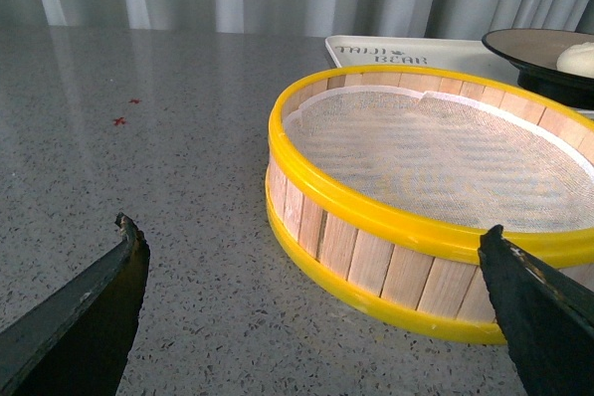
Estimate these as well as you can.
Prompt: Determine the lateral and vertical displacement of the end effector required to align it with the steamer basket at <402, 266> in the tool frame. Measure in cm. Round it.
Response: right: 5, then down: 6

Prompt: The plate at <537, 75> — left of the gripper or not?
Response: nope

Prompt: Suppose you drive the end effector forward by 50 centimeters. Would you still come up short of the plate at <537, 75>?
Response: nope

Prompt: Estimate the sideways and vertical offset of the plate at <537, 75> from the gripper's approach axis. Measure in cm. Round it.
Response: right: 27, then down: 6

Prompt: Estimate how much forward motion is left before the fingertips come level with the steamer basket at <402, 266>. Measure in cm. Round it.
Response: 6

